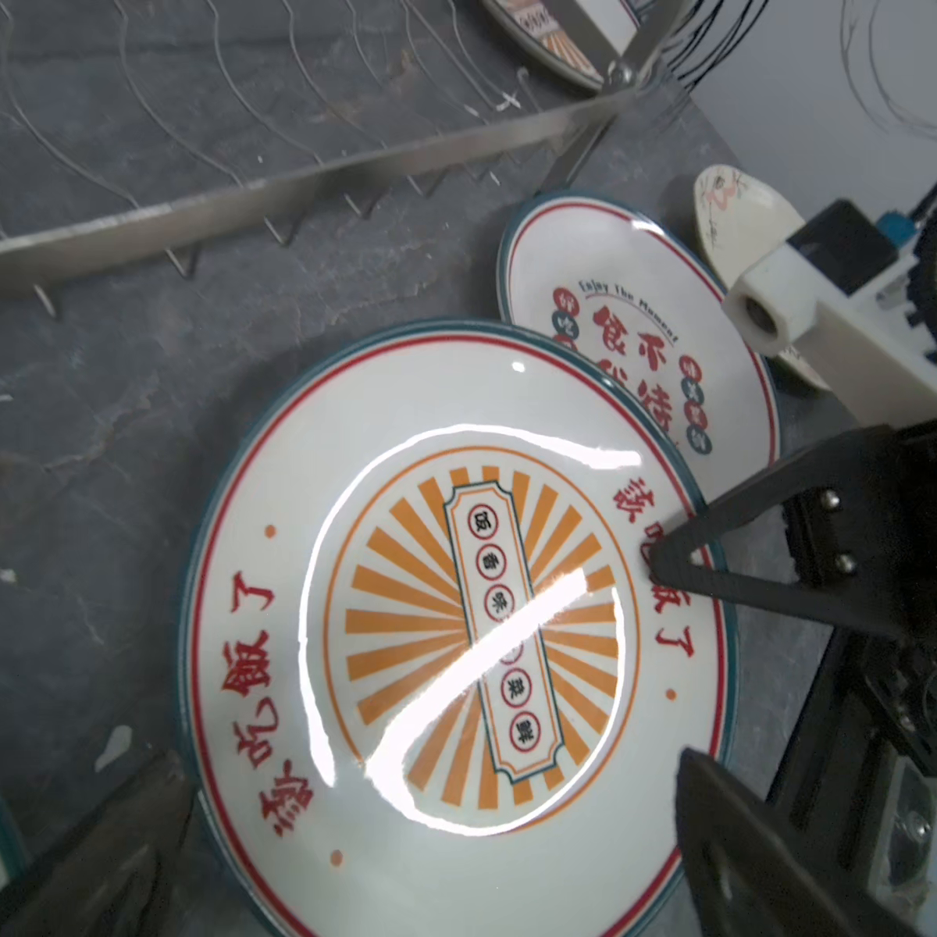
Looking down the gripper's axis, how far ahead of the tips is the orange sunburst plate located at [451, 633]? 7.8 cm
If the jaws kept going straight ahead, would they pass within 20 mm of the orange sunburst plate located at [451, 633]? No
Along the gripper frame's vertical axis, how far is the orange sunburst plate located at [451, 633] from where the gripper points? Down: 3.9 cm
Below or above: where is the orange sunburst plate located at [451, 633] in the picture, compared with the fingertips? Above
